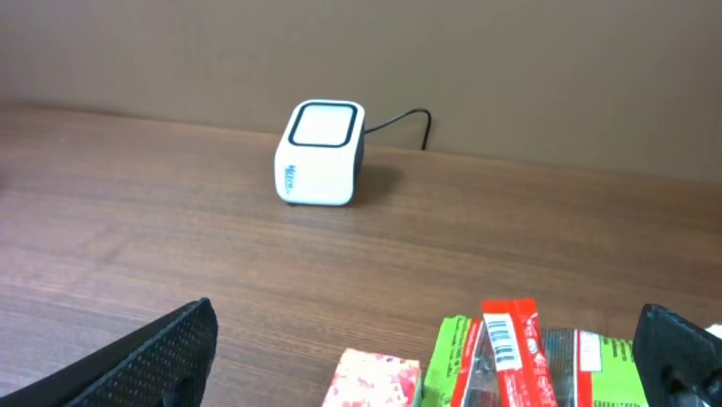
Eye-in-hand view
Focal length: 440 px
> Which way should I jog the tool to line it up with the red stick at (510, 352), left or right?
right
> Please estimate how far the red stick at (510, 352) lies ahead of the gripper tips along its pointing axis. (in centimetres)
10.6
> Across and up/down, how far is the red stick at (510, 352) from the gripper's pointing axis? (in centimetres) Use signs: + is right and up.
4.7, -12.6
